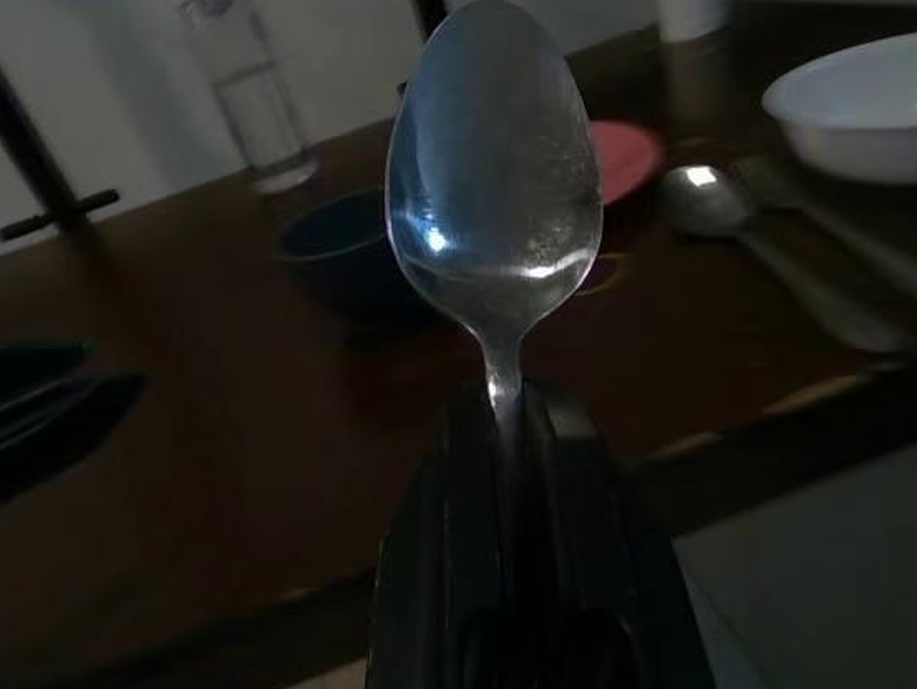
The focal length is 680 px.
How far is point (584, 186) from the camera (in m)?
0.131
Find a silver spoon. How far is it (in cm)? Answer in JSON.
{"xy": [491, 163], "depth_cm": 12.8}
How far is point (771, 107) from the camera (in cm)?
41.3
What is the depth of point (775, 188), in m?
0.419
